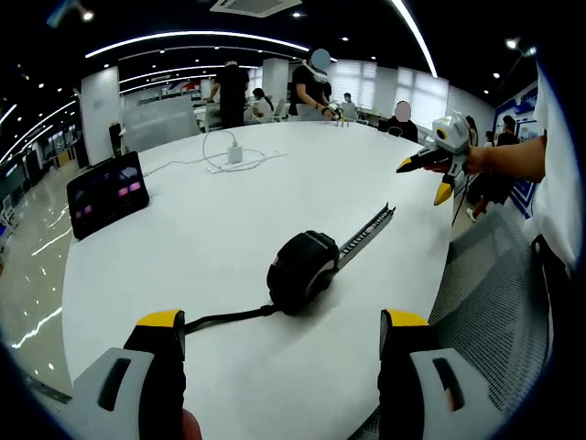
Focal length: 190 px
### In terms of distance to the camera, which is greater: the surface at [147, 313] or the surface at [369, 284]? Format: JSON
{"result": "surface at [369, 284]"}

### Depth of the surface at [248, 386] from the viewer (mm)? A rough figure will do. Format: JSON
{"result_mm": 139}

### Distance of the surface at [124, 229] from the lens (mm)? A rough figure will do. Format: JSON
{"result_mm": 298}

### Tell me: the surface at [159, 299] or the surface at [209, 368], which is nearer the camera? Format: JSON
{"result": "surface at [209, 368]"}

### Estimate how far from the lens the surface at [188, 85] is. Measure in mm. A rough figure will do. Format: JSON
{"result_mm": 4717}

